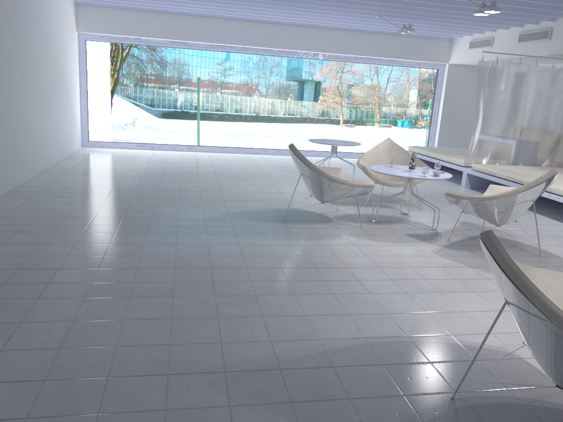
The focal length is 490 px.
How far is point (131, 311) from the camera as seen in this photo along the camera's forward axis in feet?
8.85

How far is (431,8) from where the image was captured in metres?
6.57

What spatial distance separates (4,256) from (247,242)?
5.81 feet

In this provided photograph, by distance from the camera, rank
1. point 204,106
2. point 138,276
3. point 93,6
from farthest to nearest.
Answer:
point 204,106 > point 93,6 > point 138,276

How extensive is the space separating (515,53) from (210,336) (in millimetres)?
7385

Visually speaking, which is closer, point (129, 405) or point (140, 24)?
point (129, 405)

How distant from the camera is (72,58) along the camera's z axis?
8.15 meters

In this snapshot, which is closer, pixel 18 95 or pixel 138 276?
pixel 138 276

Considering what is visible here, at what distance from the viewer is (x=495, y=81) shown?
7.04 metres

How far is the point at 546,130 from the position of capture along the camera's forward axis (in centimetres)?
734

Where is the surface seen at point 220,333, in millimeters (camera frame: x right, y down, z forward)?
(-317, 633, 2522)

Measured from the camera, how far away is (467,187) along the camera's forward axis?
7.30m

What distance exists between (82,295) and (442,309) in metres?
2.17

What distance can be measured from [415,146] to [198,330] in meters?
7.41

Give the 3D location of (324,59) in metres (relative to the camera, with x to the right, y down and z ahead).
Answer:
(0.82, -2.93, 9.43)

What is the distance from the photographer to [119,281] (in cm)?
309

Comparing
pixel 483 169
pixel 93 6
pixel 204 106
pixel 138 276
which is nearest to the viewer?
pixel 138 276

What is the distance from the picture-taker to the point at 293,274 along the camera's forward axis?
3.41 m

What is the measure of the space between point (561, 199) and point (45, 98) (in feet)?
21.5

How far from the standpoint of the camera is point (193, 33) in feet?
28.6

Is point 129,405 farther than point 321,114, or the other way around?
point 321,114

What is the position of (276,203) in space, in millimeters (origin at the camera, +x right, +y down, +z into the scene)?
(-53, -91, 5554)

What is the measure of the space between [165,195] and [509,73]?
514 cm
